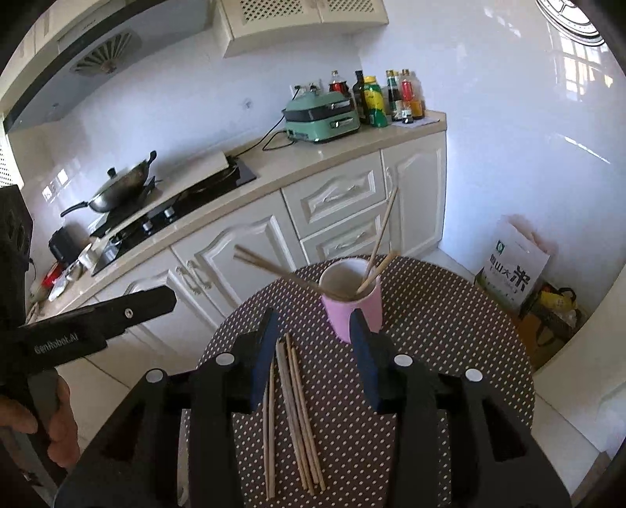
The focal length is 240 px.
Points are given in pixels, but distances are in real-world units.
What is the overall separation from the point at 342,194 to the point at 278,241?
0.933 feet

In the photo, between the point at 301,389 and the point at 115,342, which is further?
the point at 115,342

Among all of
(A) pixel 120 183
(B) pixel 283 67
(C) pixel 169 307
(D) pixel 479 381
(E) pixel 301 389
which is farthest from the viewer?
(B) pixel 283 67

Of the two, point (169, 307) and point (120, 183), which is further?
point (120, 183)

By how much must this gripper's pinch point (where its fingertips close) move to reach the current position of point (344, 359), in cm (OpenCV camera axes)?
(4.6, 12.0, 20.8)

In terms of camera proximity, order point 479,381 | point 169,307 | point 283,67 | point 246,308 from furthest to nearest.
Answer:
1. point 283,67
2. point 246,308
3. point 169,307
4. point 479,381

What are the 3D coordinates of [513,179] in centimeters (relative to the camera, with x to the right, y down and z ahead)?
(78.6, -29.8, 66.5)

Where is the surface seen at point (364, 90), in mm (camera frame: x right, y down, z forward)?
(221, -709, 842)

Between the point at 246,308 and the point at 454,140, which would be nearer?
the point at 246,308

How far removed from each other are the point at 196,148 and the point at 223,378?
48.40 inches

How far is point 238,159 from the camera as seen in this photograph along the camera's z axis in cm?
101.6

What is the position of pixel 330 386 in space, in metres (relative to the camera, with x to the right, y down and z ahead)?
(0.025, 0.187, 0.308)

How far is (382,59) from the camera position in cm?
91.3

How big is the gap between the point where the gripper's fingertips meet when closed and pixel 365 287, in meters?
0.179

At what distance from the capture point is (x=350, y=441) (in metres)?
0.240

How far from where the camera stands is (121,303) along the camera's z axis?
0.335ft

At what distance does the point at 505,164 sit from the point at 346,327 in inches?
35.79

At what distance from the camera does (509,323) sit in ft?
0.923

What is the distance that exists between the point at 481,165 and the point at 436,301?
2.652ft

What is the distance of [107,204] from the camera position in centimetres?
65.4

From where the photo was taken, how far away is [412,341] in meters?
0.326

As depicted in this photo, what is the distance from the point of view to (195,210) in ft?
2.334

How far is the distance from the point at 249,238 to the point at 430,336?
2.073 feet

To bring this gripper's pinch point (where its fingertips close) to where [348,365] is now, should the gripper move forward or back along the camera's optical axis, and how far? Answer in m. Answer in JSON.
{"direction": "forward", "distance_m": 0.199}

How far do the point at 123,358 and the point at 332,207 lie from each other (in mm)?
1176

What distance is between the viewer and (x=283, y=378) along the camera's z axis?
1.084ft

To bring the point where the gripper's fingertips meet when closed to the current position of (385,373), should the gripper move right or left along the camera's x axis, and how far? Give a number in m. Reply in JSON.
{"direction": "right", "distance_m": 0.024}
